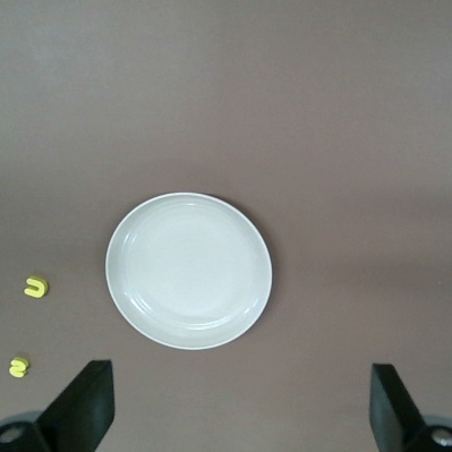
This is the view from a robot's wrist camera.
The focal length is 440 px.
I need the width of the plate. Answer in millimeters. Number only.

198

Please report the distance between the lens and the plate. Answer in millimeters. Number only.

538

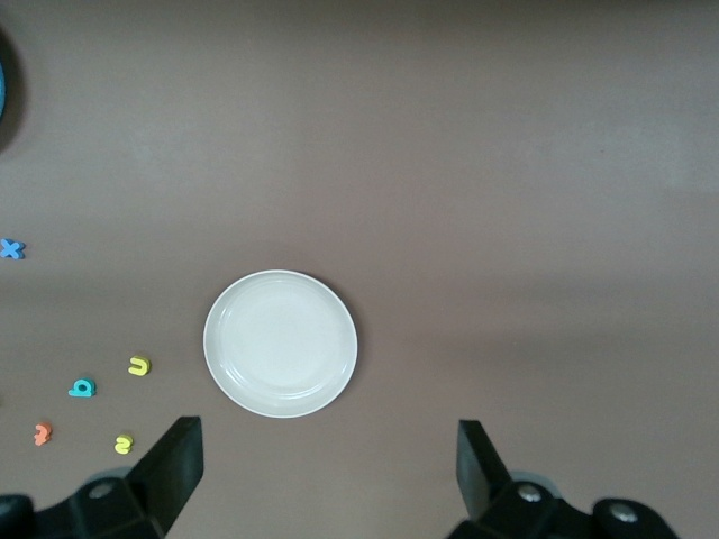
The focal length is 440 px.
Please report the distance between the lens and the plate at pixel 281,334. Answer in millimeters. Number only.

576

